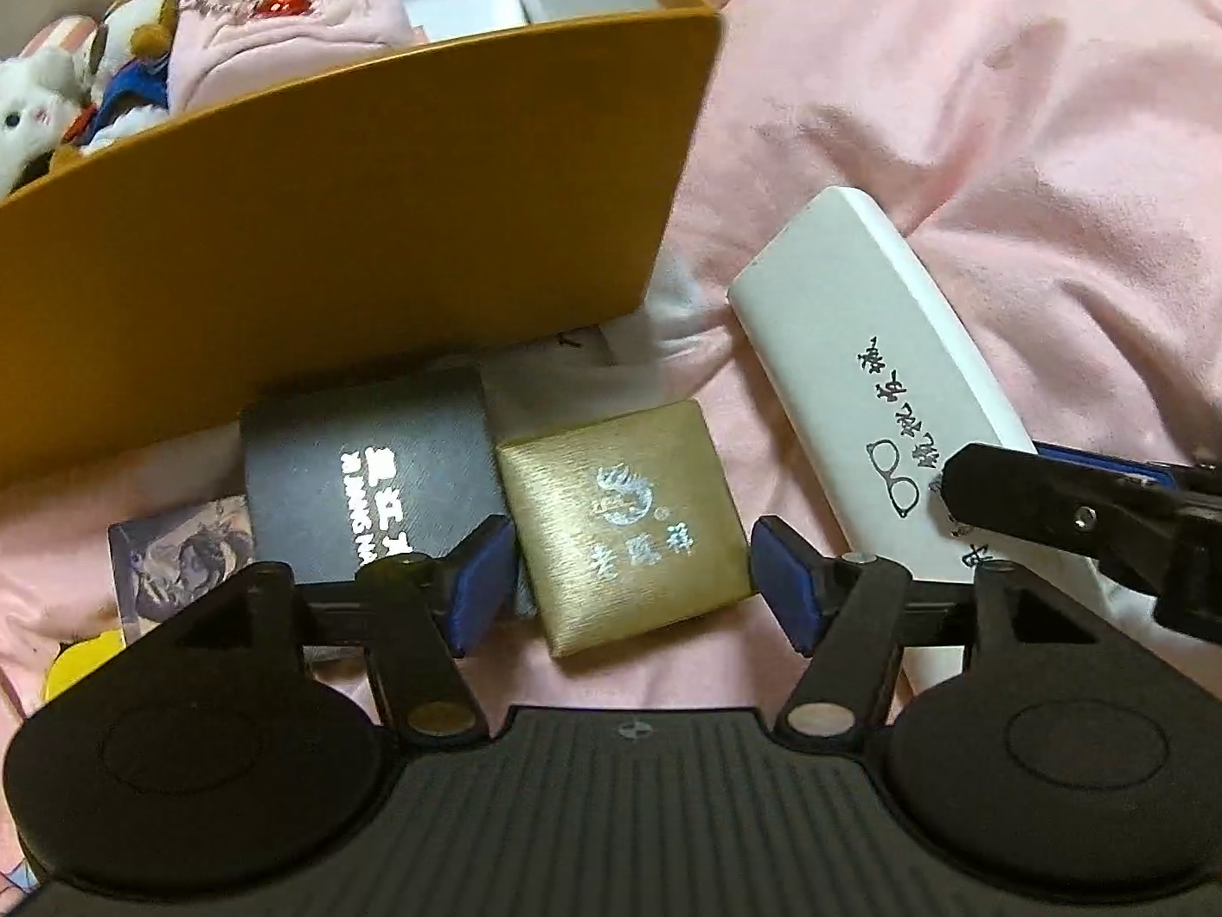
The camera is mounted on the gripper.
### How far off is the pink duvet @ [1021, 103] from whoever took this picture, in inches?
5.6 in

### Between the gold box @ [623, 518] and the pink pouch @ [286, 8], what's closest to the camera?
the gold box

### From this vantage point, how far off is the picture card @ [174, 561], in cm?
15.1 cm

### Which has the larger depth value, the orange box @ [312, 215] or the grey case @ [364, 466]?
the grey case

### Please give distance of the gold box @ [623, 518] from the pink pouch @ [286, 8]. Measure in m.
0.209 m

